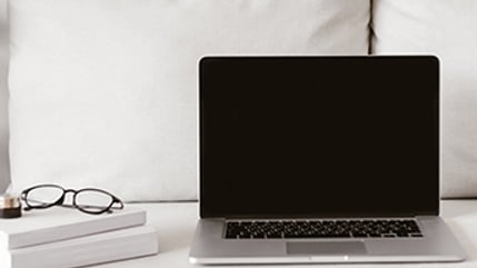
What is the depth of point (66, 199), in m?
1.811
